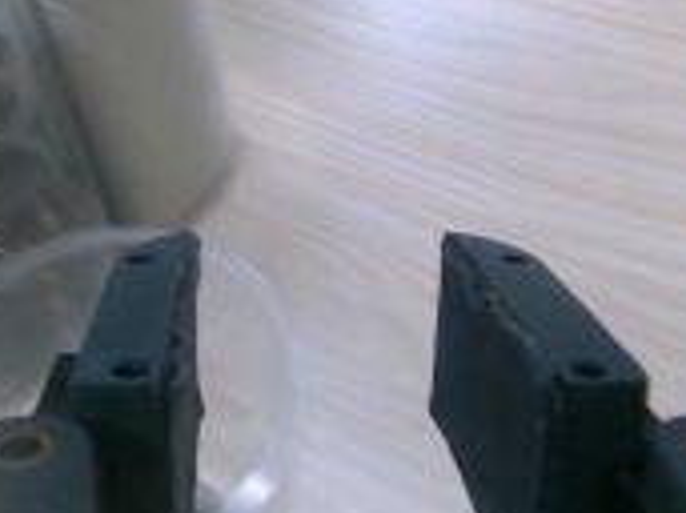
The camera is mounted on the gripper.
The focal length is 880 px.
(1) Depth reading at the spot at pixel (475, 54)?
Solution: Around 33.3 cm.
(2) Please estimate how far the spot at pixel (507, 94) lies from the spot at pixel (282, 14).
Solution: Approximately 10.2 cm.
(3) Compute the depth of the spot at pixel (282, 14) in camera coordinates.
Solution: The spot at pixel (282, 14) sits about 36.0 cm away.
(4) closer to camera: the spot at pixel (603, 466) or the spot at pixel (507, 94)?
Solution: Should be the spot at pixel (603, 466).
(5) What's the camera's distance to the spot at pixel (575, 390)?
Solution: Around 7.7 cm.
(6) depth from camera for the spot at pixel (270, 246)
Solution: The camera is 28.4 cm from the spot at pixel (270, 246).
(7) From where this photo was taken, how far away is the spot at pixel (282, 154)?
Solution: The camera is 30.9 cm from the spot at pixel (282, 154).
